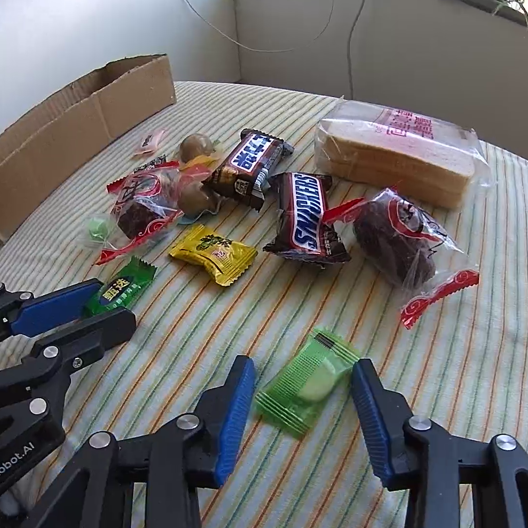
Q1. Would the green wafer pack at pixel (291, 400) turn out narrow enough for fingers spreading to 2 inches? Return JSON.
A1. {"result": true}

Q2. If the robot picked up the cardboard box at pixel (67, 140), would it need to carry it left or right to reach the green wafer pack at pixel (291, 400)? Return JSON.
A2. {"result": "right"}

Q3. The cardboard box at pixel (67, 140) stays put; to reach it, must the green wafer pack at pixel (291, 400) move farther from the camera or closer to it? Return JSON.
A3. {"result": "farther"}

